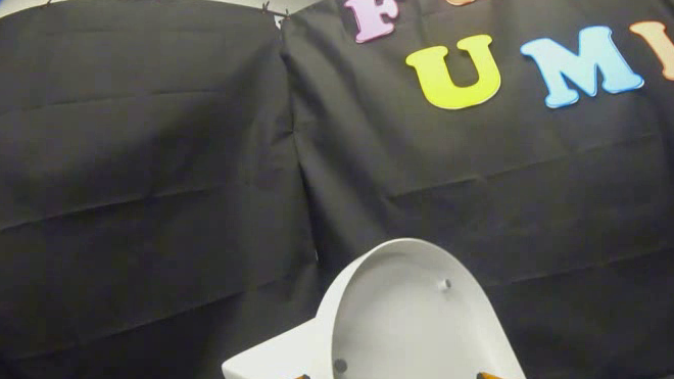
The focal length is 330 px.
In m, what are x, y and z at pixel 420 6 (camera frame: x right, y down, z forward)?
(0.302, -0.929, 1.224)

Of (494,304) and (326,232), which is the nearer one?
(494,304)

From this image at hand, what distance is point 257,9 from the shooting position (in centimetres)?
144.9

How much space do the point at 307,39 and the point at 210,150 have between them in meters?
0.753

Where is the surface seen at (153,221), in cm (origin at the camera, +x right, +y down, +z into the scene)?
(-55.0, 8.1, 89.1)

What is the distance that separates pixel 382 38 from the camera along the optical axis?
126.0 centimetres

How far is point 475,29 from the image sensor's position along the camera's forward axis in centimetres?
108.4

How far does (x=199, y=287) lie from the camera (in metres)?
0.905

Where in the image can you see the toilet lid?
(403,340)

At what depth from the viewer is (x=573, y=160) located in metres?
0.839

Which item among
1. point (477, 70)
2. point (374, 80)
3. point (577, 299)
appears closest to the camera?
point (577, 299)

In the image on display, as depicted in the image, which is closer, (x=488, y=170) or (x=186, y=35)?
(x=488, y=170)

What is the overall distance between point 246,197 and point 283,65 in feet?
2.339

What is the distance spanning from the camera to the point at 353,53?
128.0 cm

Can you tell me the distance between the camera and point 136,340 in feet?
2.385

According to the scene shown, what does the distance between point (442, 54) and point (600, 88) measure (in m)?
0.583

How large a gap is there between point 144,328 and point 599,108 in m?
1.568

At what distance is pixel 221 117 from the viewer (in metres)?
1.135
